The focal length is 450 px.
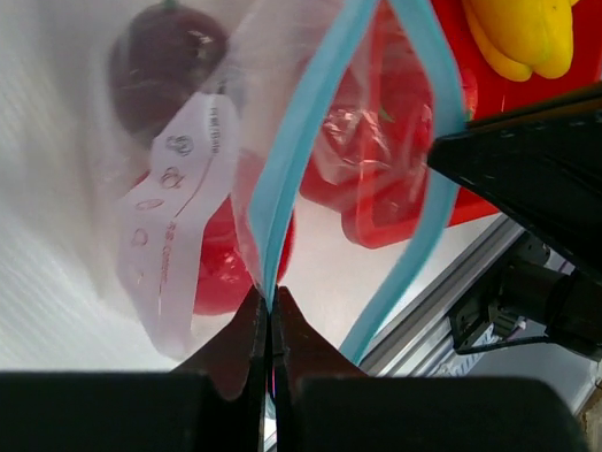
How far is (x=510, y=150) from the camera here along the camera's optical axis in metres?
0.161

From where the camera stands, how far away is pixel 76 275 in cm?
23.9

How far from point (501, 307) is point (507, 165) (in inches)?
16.84

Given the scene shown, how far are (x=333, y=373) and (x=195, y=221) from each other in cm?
10.6

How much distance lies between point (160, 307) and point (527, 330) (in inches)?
21.06

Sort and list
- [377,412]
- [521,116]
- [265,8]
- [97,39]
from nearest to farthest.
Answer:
[377,412], [521,116], [97,39], [265,8]

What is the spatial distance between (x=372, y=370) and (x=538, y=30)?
32.1 cm

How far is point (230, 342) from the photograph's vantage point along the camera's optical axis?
0.093 meters

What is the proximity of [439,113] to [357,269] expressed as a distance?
0.224m

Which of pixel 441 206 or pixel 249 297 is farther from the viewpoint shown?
pixel 441 206

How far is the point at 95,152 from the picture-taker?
9.10 inches

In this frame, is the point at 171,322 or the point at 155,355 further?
the point at 155,355

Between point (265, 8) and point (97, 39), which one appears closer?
point (97, 39)

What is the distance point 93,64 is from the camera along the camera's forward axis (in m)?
0.221

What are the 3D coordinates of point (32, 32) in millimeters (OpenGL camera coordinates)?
(-124, 89, -202)

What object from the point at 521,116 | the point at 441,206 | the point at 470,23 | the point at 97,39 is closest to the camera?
the point at 521,116

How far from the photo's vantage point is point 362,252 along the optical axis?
383 millimetres

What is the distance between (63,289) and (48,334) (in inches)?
1.05

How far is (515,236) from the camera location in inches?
21.52

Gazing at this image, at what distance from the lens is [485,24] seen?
0.358m

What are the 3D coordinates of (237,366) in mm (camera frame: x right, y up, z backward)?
(-12, -25, -80)

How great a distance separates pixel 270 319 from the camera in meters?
0.112

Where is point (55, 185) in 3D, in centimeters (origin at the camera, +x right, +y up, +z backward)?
(-12.5, 2.1, -22.2)
